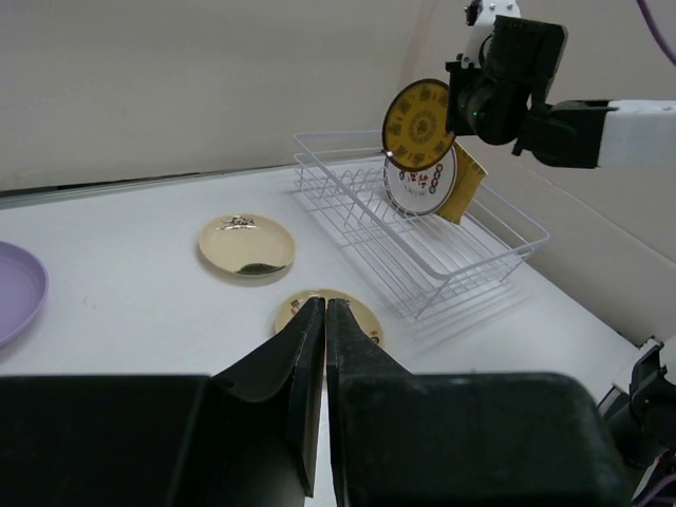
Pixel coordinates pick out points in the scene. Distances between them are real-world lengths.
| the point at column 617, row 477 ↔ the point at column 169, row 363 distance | 51.1 cm |
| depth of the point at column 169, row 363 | 47.9 cm |
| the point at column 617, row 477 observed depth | 3.0 cm |
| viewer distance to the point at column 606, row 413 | 58.1 cm |
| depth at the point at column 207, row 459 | 4.1 cm |
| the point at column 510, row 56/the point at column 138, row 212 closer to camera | The point at column 510, row 56 |
